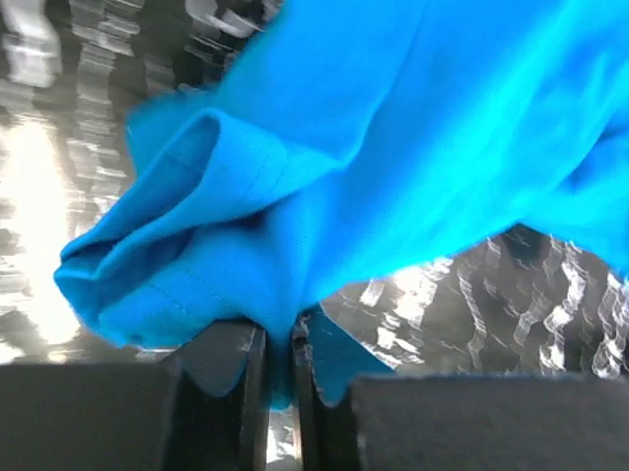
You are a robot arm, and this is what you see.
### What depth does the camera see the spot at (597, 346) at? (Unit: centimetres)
about 45 cm

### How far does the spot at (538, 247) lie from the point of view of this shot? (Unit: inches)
about 16 in

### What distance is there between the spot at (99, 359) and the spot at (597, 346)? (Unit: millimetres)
about 413 mm

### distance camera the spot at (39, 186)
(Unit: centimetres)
about 27 cm

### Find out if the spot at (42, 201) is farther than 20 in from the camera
no

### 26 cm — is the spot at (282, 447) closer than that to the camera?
no

